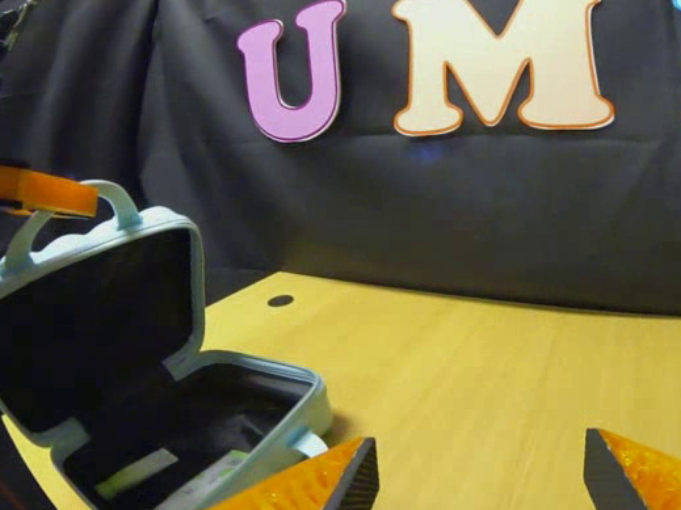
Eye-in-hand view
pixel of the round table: Not found.
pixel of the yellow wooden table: x=538, y=396
